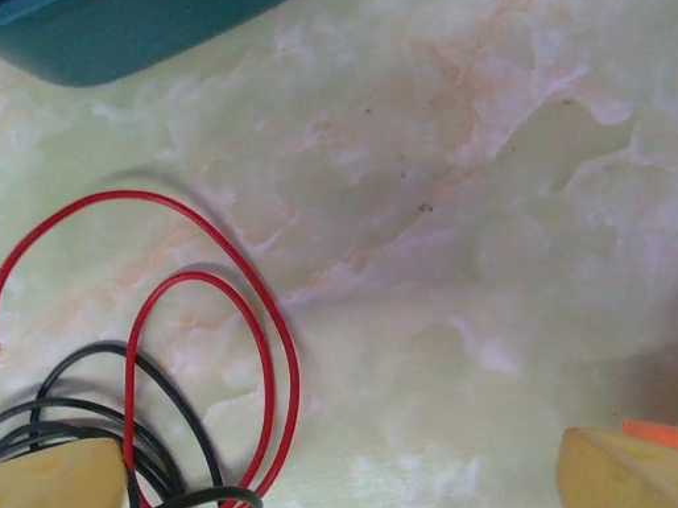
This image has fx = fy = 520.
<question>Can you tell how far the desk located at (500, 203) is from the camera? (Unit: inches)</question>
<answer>7.1</answer>
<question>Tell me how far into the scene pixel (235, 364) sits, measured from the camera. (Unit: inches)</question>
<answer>7.3</answer>
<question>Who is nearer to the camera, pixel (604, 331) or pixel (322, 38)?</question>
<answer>pixel (604, 331)</answer>
